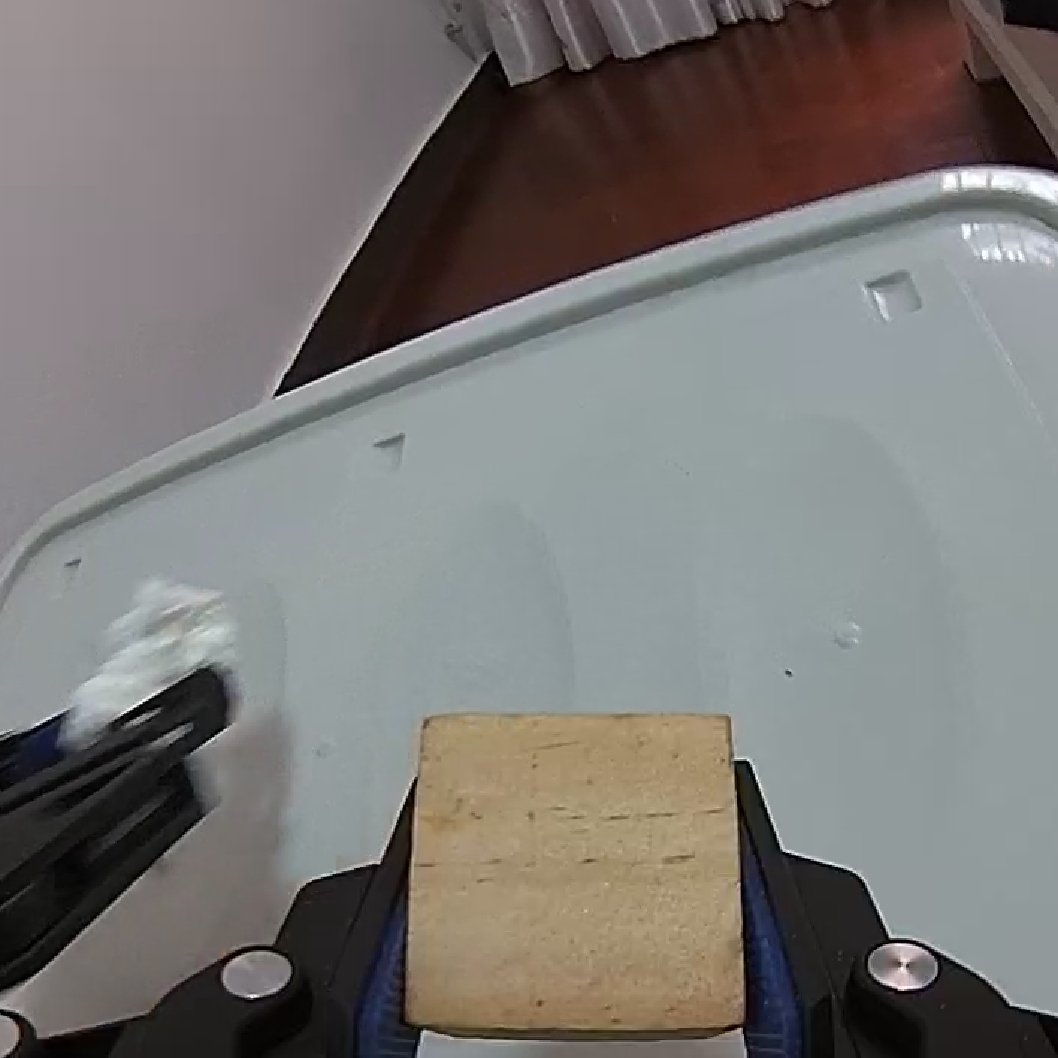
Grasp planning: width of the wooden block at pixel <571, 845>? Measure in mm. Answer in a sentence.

Side to side, the width of the wooden block at pixel <571, 845> is about 34 mm.

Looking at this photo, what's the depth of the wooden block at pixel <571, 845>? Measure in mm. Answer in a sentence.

The wooden block at pixel <571, 845> has a depth from the camera of 91 mm.

